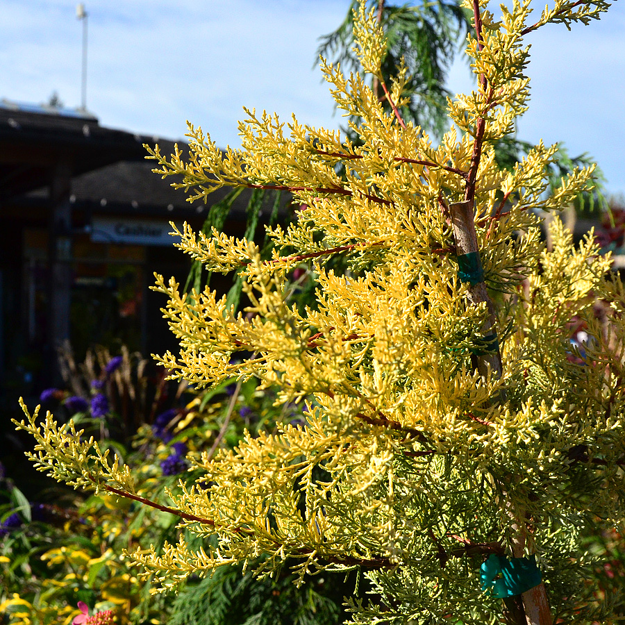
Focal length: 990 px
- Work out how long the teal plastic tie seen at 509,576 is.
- 2.3in end to end.
